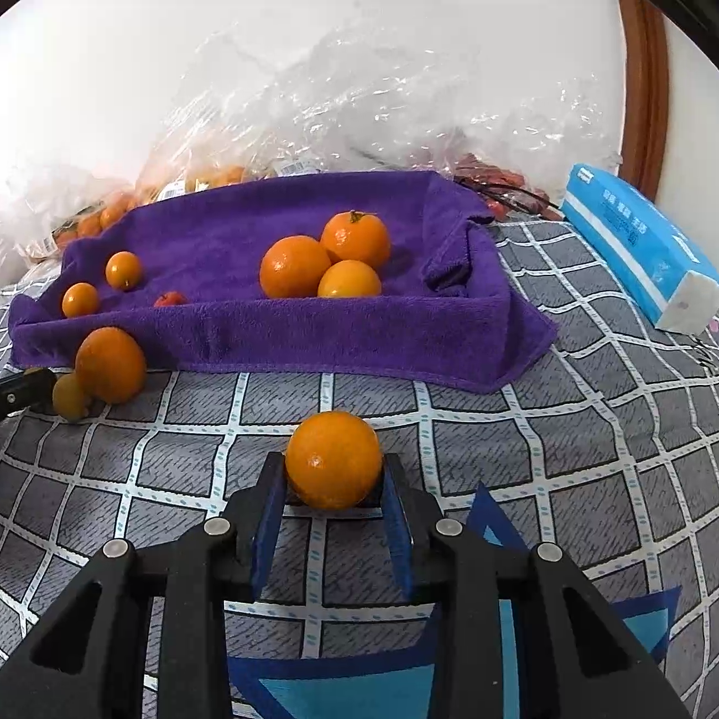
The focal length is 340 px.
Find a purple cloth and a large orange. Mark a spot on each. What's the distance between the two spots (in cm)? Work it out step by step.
Purple cloth: at (447, 321), depth ≈ 13.6 cm
Large orange: at (333, 455), depth ≈ 10.5 cm
Difference across the image ≈ 6.8 cm
Depth difference = 13.6 - 10.5 = 3.1 cm
Total distance = √(difference across the image² + depth difference²) = √(6.8² + 3.1²) = 7.5 cm
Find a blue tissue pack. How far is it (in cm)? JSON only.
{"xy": [592, 203], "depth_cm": 19.3}
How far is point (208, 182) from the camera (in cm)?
32.3
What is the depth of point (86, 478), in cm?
13.2
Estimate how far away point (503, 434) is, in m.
0.12
